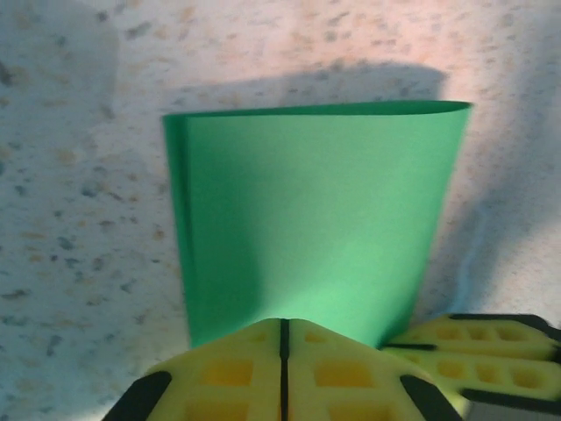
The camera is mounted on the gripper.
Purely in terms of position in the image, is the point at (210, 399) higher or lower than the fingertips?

lower

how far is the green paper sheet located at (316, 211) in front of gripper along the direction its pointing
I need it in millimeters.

approximately 20 millimetres

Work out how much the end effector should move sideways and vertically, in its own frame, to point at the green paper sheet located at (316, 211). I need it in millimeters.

right by 9 millimetres, then up by 28 millimetres

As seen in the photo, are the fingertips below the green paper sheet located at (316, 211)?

yes

